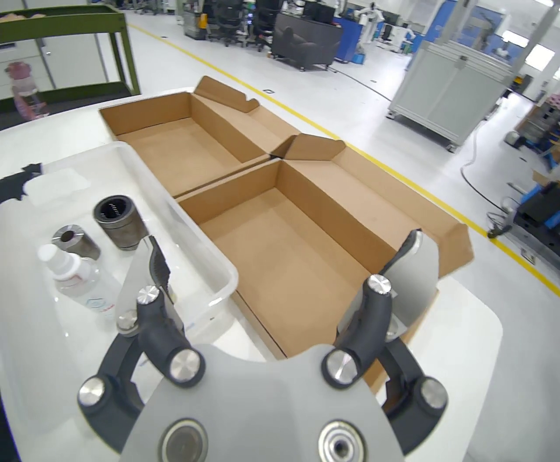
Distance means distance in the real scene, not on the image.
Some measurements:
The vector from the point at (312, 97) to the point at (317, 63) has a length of 3.7 feet.
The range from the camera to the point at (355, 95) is 9.0 feet.
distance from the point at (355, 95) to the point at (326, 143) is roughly 9.6 feet
